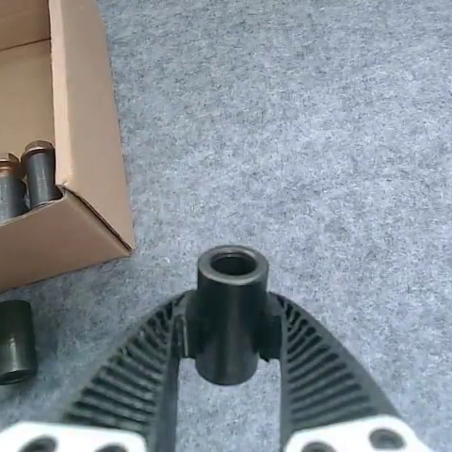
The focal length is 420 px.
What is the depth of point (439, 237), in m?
0.212
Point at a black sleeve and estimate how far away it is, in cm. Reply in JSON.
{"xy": [230, 312], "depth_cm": 11.1}
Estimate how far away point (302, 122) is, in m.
0.254
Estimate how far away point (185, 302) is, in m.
0.119
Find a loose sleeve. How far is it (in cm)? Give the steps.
Pixel: (11, 340)
Opposite edges: (8, 301), (14, 382)
Apparent size = √((14 − 8)² + (382 − 301)²) = 81 px
Physical size ≈ 3.7 cm
Distance = focal length × physical size / apparent size = 420 × 3.7 / 81 = 19.2 cm
